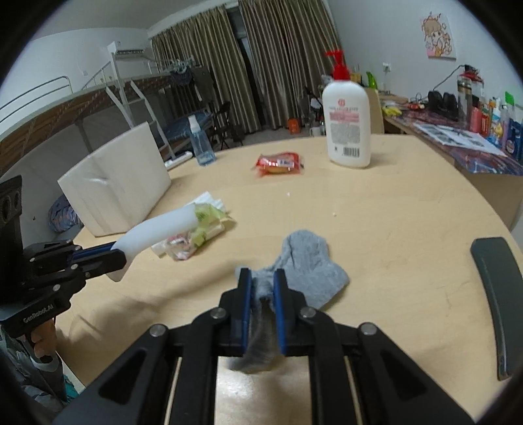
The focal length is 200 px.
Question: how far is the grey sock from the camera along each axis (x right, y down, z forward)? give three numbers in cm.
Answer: [4.1, 4.2, 15.9]

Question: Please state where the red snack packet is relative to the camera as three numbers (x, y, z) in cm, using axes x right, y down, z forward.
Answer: [3.4, -10.0, 32.6]

